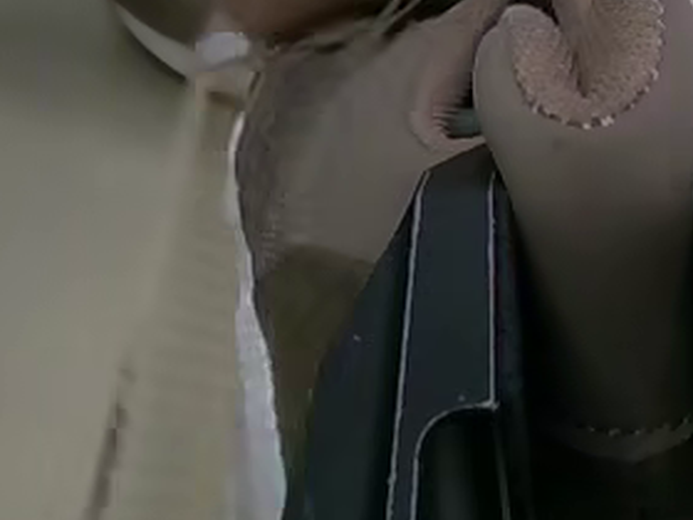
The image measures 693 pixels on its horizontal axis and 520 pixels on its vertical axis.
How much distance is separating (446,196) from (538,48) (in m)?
0.01

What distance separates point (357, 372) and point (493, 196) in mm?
21

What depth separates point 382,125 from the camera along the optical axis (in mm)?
119

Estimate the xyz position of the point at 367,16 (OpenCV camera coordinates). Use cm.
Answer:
(0.3, -3.5, 13.8)

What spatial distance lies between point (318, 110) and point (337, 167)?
13 mm

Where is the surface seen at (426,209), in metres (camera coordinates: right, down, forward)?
(0.007, -0.004, 0.079)

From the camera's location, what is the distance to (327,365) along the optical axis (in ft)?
0.23

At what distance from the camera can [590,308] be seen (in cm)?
7.9

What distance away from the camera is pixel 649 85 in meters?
0.07

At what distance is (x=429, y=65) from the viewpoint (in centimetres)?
11.9

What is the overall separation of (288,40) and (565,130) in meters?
0.08

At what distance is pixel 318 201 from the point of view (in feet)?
0.39

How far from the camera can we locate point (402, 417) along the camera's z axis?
65 millimetres

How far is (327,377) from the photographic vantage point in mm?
69

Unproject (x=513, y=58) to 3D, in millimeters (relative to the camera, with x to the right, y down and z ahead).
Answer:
(14, -17, 80)

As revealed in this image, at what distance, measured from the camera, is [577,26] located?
0.275ft
